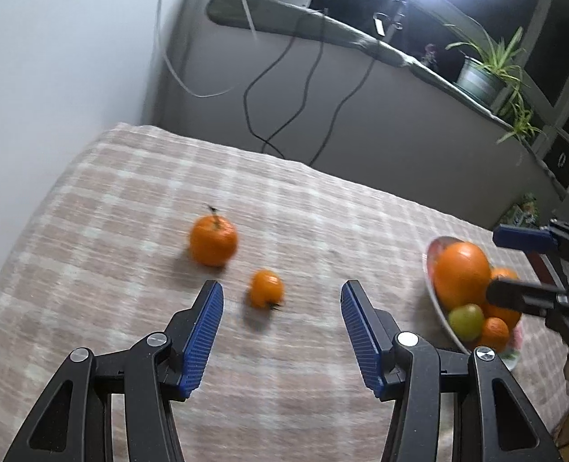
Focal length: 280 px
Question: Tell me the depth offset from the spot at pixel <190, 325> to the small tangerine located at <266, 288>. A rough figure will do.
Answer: Just about 0.10 meters.

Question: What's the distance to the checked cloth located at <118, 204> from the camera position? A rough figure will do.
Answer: About 0.20 meters.

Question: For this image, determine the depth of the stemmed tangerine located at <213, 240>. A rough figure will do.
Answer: Its depth is about 0.19 meters.

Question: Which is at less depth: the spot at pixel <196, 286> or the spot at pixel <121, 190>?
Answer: The spot at pixel <196, 286>, by the look of it.

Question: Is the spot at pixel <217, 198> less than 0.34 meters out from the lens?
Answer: Yes.

